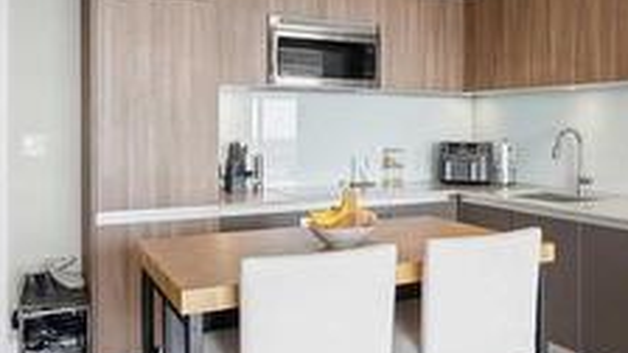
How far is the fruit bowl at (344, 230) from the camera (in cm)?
188.9
